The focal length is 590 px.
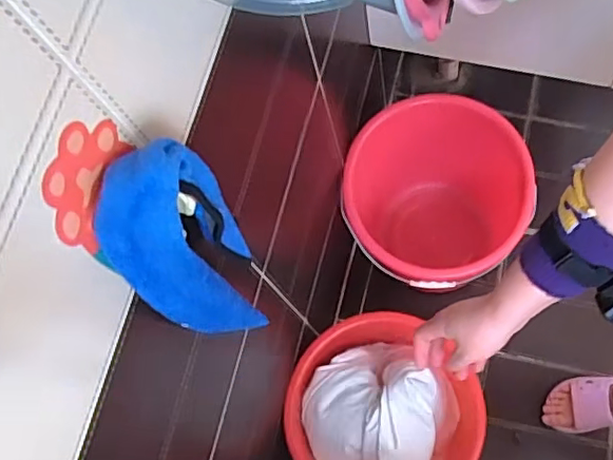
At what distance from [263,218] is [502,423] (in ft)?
2.192

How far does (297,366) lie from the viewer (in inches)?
41.54

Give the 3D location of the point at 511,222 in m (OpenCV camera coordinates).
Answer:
(0.481, -0.020, 1.332)

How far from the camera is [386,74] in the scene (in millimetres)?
1463

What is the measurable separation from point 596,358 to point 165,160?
1.154 m

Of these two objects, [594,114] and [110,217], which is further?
[594,114]

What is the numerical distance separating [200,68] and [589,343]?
40.85 inches

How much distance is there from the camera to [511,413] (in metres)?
1.214

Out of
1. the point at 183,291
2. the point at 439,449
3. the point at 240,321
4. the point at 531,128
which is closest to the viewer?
the point at 183,291

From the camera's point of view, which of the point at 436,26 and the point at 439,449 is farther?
the point at 439,449

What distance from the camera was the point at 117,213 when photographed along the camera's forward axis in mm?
409

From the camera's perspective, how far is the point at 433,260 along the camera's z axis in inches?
53.23

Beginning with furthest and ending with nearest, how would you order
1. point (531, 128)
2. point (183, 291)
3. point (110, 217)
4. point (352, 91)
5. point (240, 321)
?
point (531, 128) > point (352, 91) > point (240, 321) > point (183, 291) > point (110, 217)

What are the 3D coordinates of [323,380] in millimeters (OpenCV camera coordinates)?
(32, 265, 1032)

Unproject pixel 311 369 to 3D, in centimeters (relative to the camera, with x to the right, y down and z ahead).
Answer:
(1.2, 25.1, 105.5)

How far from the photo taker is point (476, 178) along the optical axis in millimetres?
1267

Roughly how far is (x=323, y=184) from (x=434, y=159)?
0.249m

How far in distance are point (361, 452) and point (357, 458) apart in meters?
0.022

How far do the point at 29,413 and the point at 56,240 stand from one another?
11.2 centimetres

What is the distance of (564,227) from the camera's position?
0.445m

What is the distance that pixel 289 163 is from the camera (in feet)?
3.544

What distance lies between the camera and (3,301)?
36.8cm

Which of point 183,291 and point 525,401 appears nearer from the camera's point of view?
point 183,291
